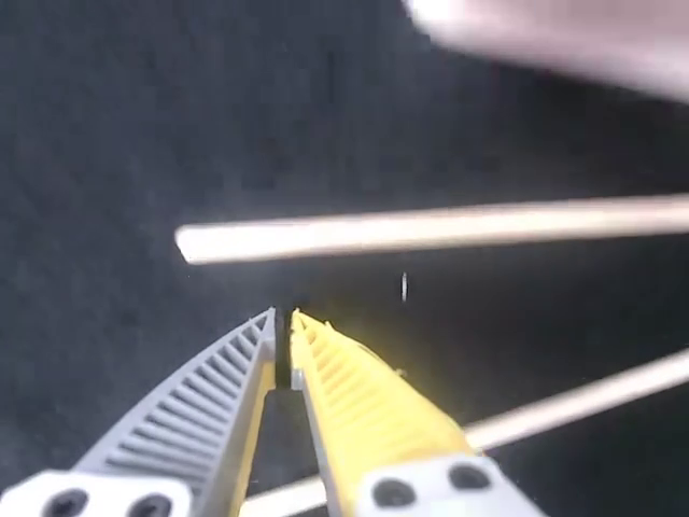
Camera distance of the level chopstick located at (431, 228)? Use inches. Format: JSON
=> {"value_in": 5.3}
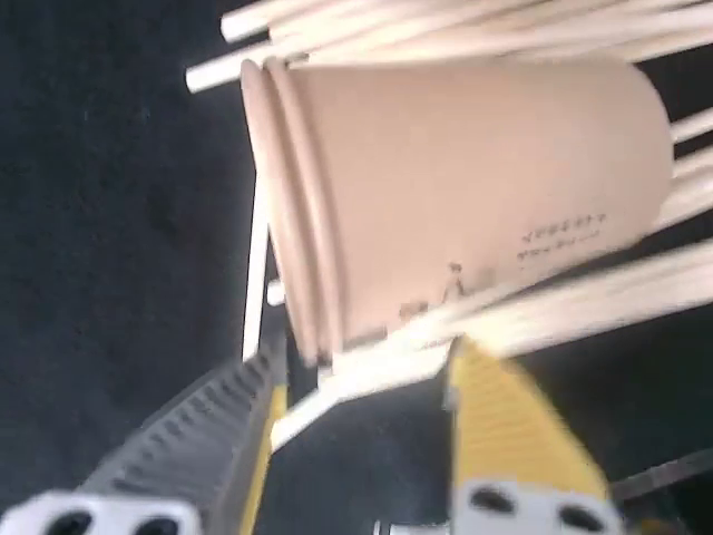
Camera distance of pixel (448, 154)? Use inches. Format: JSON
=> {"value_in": 4.4}
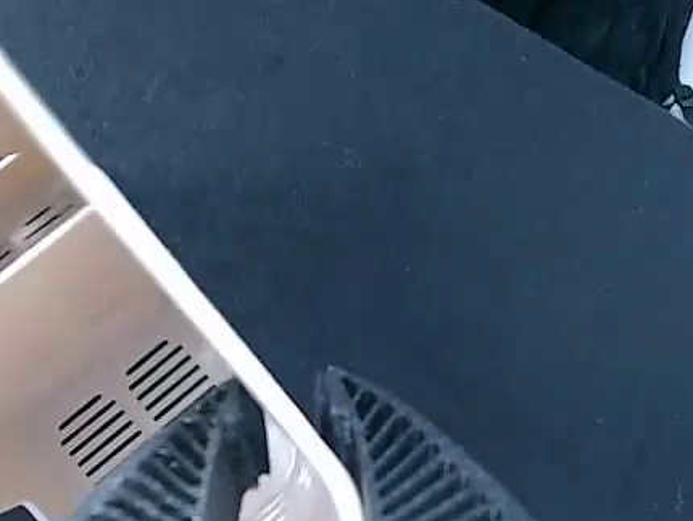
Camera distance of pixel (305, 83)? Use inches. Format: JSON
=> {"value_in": 12.2}
